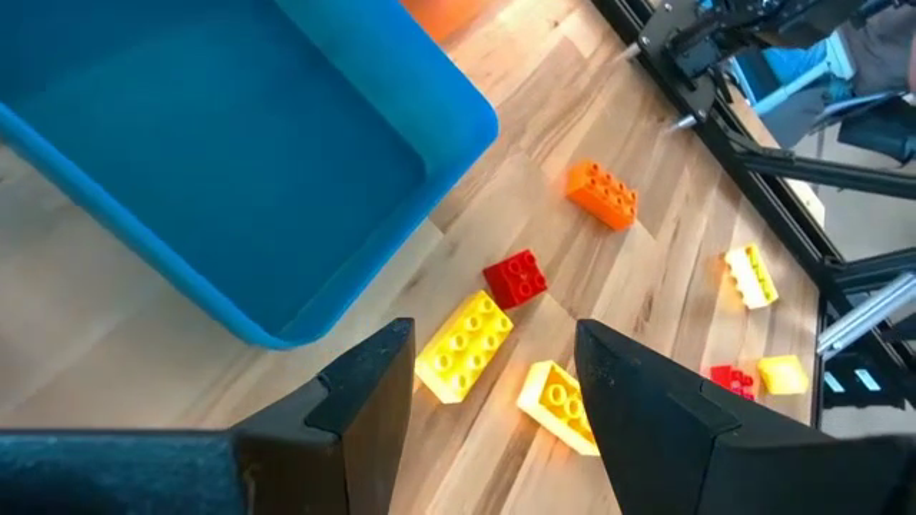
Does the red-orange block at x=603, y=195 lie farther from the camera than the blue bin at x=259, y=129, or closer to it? Farther.
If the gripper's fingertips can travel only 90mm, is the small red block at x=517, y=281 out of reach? Yes.
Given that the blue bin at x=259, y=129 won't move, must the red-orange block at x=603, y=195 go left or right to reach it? Left.
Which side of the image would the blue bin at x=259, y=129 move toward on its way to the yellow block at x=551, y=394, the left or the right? Right.
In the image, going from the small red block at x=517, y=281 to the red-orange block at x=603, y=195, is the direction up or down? Up.
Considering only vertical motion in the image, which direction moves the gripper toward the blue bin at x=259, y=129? Up.
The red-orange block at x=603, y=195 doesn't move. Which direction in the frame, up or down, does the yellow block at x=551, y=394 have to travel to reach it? Up.
